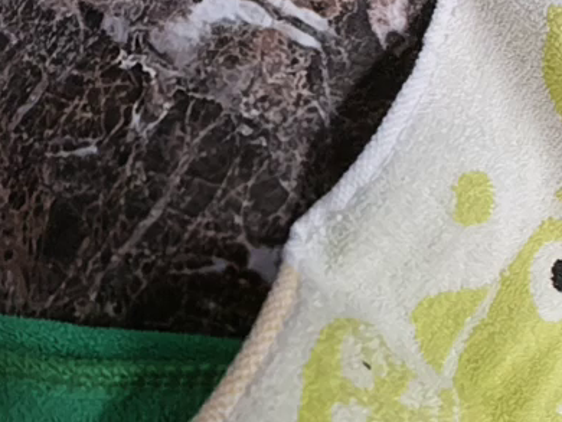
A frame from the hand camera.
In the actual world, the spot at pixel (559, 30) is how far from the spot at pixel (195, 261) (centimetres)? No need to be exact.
That's roughly 11 cm.
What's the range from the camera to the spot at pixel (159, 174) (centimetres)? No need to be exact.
Approximately 10 cm.
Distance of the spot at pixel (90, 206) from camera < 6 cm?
no
